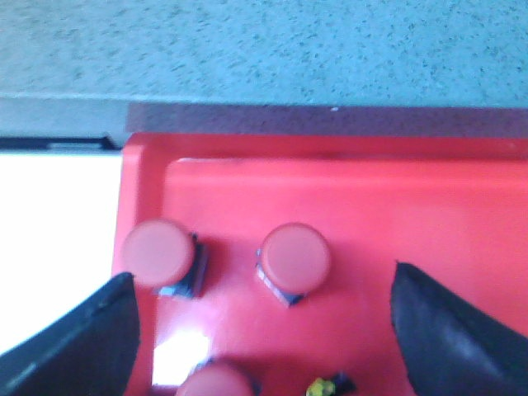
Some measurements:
If the red button @ [158, 247] were nudged away from the picture's centre line, which way would it travel, right or left?
Answer: Left
If the red tray @ [439, 205] swapped spots with whatever lies at the centre of the frame, would the centre item head right or left?
Answer: Right
